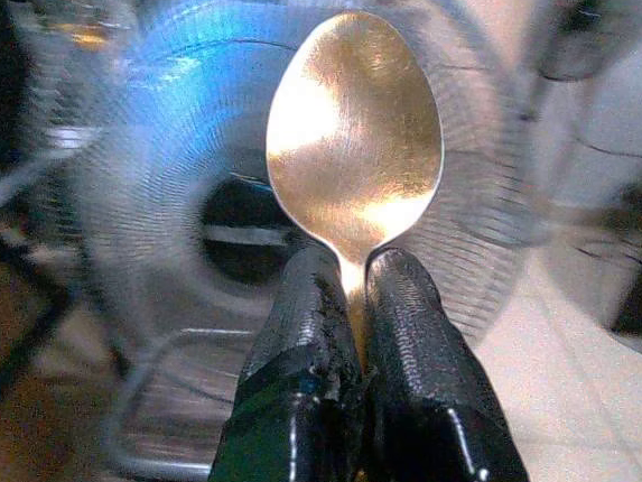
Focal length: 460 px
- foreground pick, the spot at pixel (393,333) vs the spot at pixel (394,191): the spot at pixel (393,333)
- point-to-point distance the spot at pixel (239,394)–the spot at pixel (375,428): 2.0 cm
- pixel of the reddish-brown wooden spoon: not in view
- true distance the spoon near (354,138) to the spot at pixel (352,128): 0.3 cm
